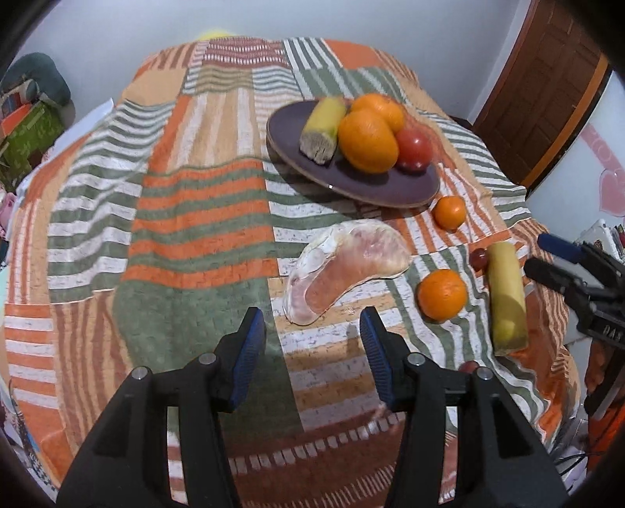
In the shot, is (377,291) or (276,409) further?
(377,291)

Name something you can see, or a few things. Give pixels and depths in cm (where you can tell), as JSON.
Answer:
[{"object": "dark purple plate", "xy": [375, 188], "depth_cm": 21.3}, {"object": "dark red grape", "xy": [479, 258], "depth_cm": 19.1}, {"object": "wooden door", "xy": [547, 86]}, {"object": "red tomato", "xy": [414, 149], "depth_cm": 21.6}, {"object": "pink pomelo segment", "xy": [344, 270], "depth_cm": 15.4}, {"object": "striped bedspread", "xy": [176, 195], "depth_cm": 17.4}]

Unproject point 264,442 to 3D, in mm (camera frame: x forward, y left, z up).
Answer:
(95, 26, -100)

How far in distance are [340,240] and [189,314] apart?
108mm

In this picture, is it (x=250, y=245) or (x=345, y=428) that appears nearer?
(x=345, y=428)

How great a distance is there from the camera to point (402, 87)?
383 mm

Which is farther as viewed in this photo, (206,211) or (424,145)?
(424,145)

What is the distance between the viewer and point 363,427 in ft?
0.36

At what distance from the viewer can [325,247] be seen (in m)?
0.15

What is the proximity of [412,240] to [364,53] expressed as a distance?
1.655ft

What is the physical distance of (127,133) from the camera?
193 millimetres

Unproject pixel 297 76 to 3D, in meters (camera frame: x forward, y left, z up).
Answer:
(0.353, 0.031, 0.321)

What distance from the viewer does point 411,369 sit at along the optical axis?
0.224 feet

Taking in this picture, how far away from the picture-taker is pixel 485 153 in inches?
13.02

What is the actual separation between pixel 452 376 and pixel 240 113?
311 mm

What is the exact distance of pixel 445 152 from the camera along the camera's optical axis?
288 millimetres

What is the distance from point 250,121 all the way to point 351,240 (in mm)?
191

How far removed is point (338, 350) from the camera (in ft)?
0.45
